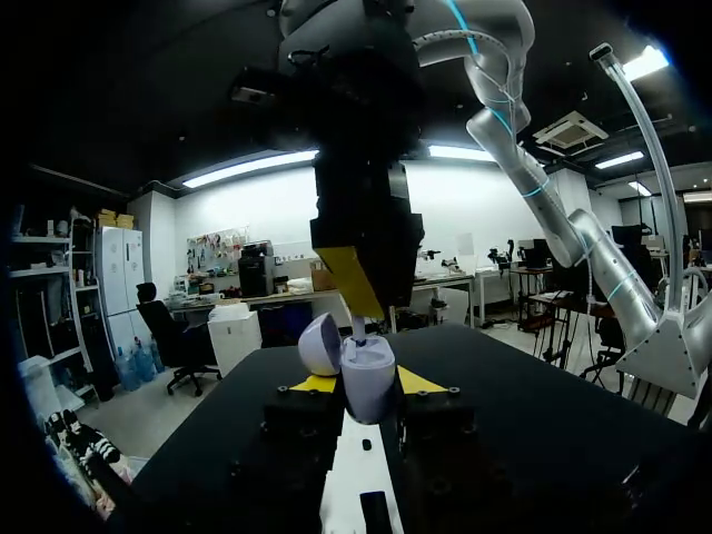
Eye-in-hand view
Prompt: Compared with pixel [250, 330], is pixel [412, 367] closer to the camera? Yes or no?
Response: Yes.

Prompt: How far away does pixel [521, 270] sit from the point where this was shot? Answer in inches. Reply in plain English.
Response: About 89.3 inches from the camera.

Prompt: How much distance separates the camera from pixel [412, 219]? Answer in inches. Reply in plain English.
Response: It's 4.5 inches away.

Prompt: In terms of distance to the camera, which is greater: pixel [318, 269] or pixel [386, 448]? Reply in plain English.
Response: The more distant is pixel [318, 269].

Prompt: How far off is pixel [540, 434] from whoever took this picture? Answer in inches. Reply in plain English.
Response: Maybe 7.5 inches.

